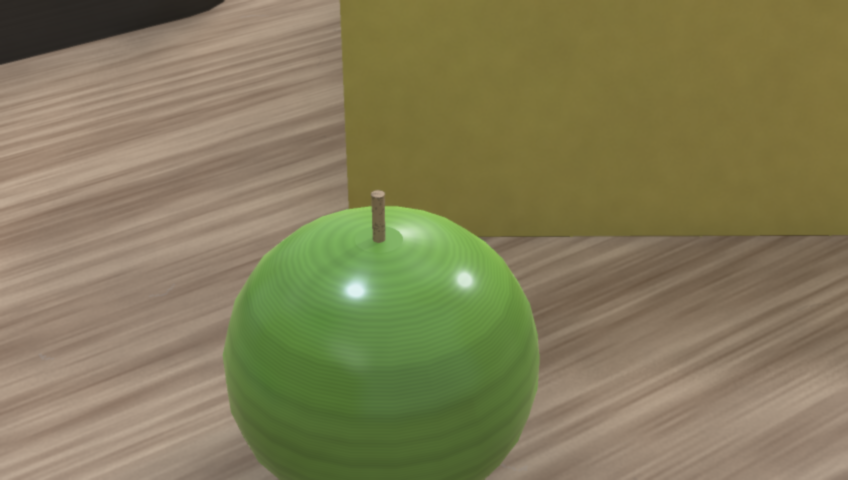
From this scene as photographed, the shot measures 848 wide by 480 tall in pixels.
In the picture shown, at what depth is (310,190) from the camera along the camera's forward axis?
352 mm

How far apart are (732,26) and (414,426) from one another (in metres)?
0.144

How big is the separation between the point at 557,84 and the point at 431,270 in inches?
4.01

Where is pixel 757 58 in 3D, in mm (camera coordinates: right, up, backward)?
(85, 46, -300)

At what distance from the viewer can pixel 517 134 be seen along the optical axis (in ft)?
1.023

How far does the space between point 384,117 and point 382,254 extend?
0.311ft

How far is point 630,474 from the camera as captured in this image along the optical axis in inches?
10.03

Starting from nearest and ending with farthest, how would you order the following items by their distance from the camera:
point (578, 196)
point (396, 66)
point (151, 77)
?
point (396, 66)
point (578, 196)
point (151, 77)

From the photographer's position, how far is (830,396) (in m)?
0.276

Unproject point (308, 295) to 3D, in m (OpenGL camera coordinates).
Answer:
(-0.021, -0.010, -0.217)

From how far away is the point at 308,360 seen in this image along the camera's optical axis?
0.695ft

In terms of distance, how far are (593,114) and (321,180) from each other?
9.1cm

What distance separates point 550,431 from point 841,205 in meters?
0.118

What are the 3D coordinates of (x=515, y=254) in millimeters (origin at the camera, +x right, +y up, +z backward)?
(25, -4, -324)

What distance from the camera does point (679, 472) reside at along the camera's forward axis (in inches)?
10.05

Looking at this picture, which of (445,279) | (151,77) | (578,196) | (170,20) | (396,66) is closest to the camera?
(445,279)

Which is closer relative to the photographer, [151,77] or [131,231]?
[131,231]

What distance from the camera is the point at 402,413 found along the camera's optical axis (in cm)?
21.0

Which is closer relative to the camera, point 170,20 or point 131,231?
point 131,231

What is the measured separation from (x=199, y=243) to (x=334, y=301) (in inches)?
4.88

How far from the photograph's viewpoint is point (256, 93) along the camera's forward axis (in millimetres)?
405

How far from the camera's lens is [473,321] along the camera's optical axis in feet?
0.711

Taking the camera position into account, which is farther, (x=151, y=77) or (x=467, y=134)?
(x=151, y=77)
